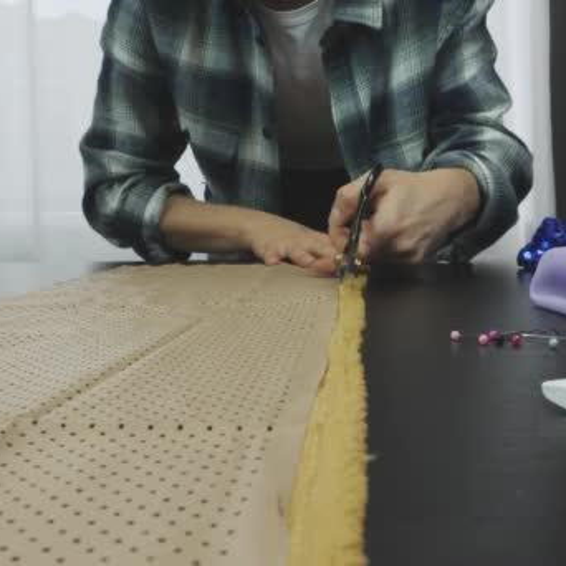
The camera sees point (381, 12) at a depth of 1.22 m.
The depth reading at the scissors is 0.98 m.
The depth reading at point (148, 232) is 1.22 m.
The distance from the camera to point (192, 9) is 1.25 m.
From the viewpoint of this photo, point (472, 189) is 1.15 m away.
